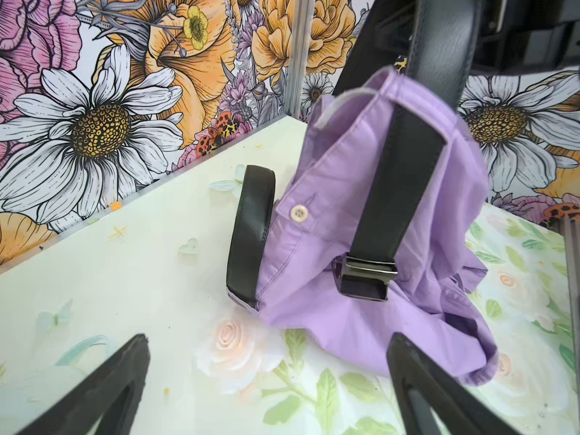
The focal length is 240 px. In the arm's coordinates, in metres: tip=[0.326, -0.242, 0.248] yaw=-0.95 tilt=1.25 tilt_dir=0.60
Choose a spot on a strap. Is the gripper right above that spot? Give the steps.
Strap: at (446, 20)
Where the gripper would land: (257, 426)
Error right in the image ~ 0.081 m
Error up in the image ~ 0.114 m
Image right, in the arm's axes = (cos(yaw), sin(yaw)) = (cos(-0.95), sin(-0.95)) = (0.582, -0.813)
Image up, in the arm's axes = (-sin(yaw), cos(yaw)) = (0.813, 0.582)
Move = error right * image right + error up * image up = 0.081 * (0.582, -0.813) + 0.114 * (0.813, 0.582) = (0.140, 0.000) m
Target = tip + move = (0.326, -0.242) + (0.140, 0.000) = (0.466, -0.242) m
Distance to move = sqrt(0.140**2 + 0.000**2) = 0.140 m
Lined up (within 0.02 m)? 0.140 >= 0.02, so no
